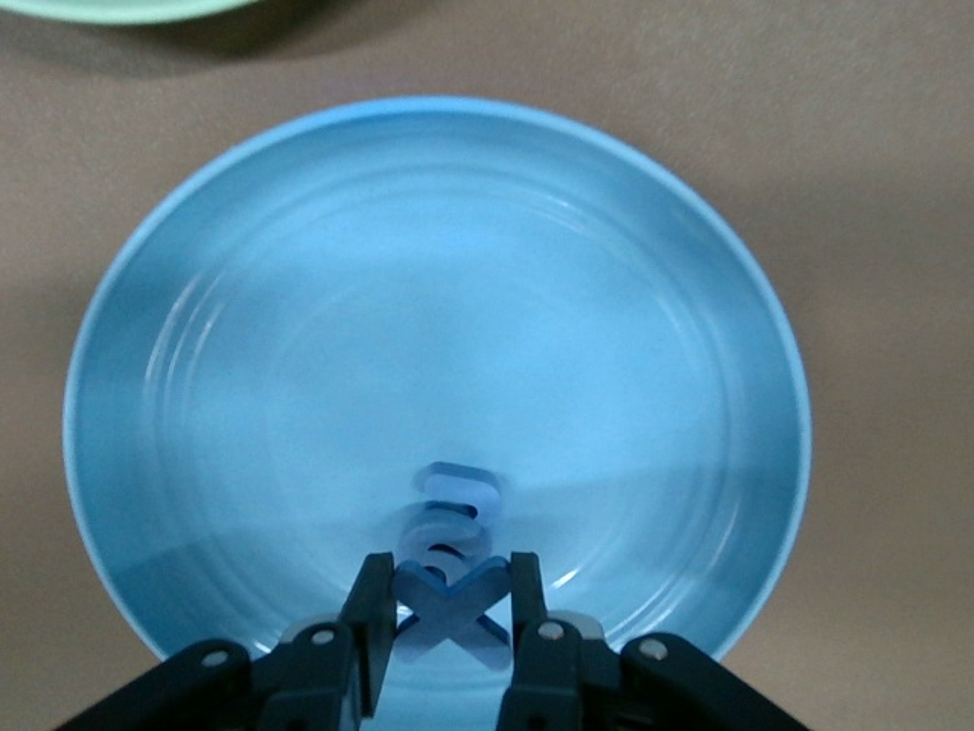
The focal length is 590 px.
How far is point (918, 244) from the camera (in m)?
0.167
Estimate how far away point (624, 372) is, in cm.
16.9
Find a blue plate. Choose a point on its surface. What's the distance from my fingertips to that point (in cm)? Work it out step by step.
Where the fingertips would meet: pixel (451, 582), depth ≈ 16.4 cm
Blue plate: pixel (397, 285), depth ≈ 16.1 cm
Ahead = object depth − fingertip depth = 16.1 − 16.4 = -0.3 cm
Right of the fingertips ≈ -1.4 cm
Down from the fingertips ≈ -8.2 cm
Distance = √(ahead² + right² + down²) = √((-0.3)² + (-1.4)² + (-8.2)²) = 8.3 cm
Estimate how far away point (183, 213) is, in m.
0.136
